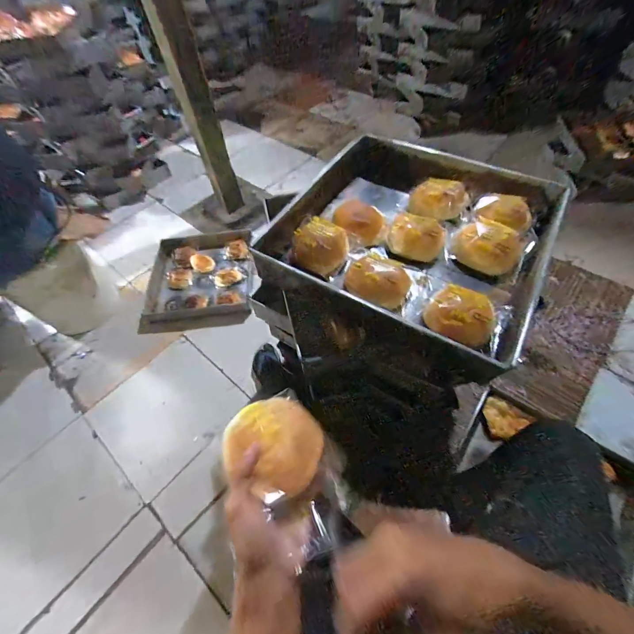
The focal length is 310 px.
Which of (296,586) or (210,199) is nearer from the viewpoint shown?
(296,586)

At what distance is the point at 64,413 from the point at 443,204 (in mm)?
1396

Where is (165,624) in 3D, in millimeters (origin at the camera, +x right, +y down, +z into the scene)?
(-401, 811, 829)

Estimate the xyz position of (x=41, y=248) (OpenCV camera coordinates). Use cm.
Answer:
(-95.0, -23.7, 108.2)

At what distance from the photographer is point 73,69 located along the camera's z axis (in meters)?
1.337

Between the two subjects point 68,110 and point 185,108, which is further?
point 68,110

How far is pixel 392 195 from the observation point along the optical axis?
2.197 feet

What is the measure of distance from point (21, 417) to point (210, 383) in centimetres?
65.0

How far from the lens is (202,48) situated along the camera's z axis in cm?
203.0

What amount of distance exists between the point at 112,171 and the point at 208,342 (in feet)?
3.773

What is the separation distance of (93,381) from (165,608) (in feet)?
2.551

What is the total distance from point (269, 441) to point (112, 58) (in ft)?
6.181

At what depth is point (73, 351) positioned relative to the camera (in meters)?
1.187

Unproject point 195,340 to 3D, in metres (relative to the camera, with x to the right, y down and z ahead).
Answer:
(-0.464, 0.090, 1.195)

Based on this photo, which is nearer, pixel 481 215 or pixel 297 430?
pixel 297 430

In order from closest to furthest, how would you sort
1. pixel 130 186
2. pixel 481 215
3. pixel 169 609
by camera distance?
pixel 481 215, pixel 169 609, pixel 130 186

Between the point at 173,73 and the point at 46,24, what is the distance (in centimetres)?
72.0

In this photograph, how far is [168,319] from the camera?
4.157 feet

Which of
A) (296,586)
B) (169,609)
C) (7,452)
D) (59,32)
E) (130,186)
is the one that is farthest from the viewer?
(130,186)

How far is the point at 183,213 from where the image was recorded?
1675 millimetres

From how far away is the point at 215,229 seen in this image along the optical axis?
67.82 inches

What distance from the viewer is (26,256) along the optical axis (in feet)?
3.469

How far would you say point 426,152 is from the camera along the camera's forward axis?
663mm
